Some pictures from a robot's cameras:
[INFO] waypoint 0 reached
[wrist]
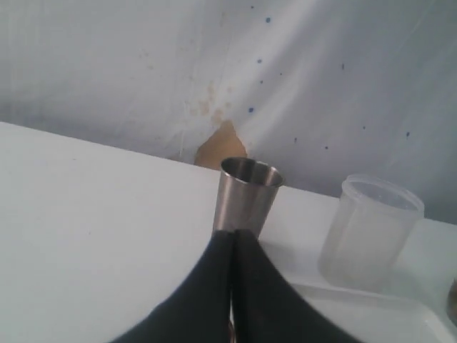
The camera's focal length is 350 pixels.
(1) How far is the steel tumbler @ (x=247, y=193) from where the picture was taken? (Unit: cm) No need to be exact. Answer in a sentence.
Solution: The camera depth at the steel tumbler @ (x=247, y=193) is 42 centimeters.
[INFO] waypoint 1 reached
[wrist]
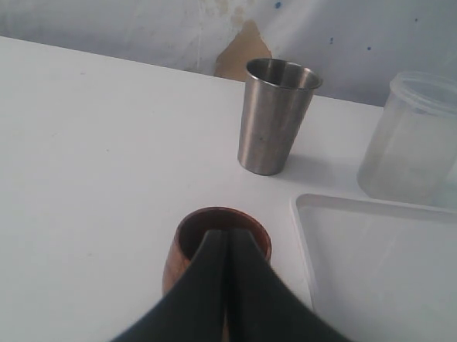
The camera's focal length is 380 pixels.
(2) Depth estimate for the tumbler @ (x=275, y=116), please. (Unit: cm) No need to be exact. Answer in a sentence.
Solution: The camera depth at the tumbler @ (x=275, y=116) is 42 centimeters.
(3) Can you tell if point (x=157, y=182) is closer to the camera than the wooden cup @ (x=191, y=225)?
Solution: No
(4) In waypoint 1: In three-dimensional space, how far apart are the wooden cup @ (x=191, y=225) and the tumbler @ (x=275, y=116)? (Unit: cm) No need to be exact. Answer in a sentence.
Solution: The real-world distance between the wooden cup @ (x=191, y=225) and the tumbler @ (x=275, y=116) is approximately 19 centimeters.
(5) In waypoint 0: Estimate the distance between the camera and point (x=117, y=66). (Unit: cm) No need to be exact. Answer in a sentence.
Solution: Looking through the camera, point (x=117, y=66) is about 76 centimeters away.
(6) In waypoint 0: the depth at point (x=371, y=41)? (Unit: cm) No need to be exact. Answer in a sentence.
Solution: The depth of point (x=371, y=41) is 71 centimeters.
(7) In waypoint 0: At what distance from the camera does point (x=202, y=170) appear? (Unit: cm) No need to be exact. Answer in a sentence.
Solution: Measured from the camera, point (x=202, y=170) is 75 centimeters away.
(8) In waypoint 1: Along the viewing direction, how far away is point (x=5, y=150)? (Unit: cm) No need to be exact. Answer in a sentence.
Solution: The range from the camera to point (x=5, y=150) is 43 centimeters.
